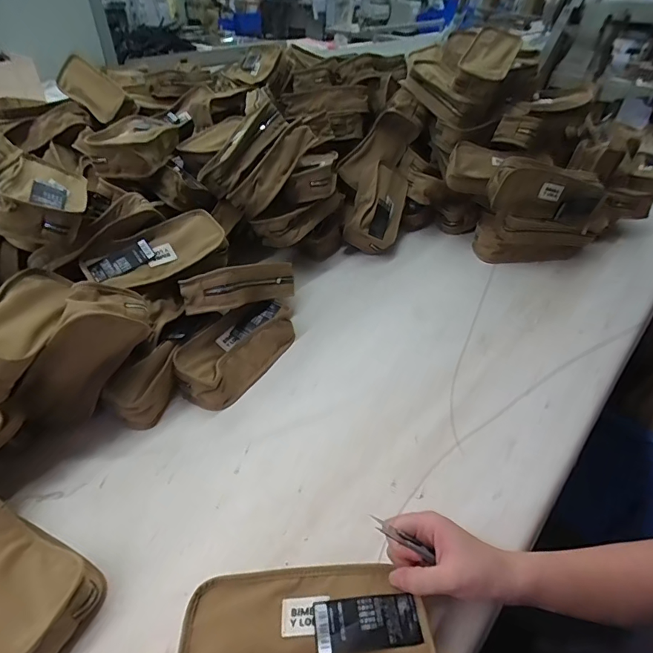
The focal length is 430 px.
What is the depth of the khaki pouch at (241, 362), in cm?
60.5
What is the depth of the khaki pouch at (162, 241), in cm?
61.6
